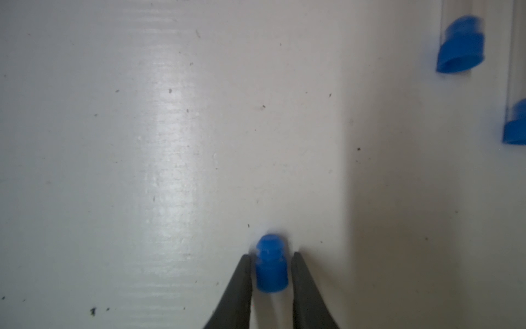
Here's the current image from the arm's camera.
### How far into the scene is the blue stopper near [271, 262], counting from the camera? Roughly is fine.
about 9 centimetres

